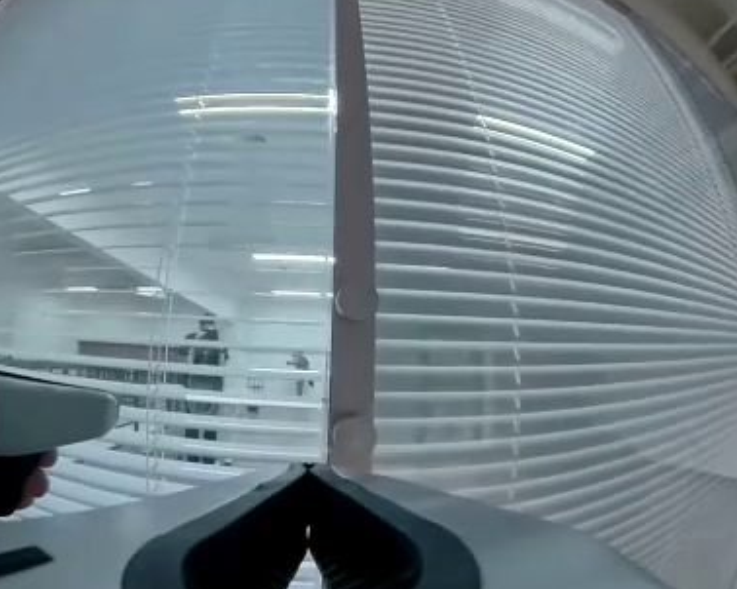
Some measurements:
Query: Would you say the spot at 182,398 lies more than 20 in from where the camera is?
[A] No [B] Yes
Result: [A]
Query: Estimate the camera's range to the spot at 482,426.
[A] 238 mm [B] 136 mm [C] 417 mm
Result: [A]
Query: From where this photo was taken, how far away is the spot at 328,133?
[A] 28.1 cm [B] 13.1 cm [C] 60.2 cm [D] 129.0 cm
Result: [A]
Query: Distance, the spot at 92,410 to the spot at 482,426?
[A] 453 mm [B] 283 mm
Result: [B]
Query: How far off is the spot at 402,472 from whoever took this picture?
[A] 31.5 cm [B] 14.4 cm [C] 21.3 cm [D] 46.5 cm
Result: [C]
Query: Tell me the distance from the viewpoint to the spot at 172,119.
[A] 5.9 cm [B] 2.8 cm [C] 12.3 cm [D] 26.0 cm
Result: [D]
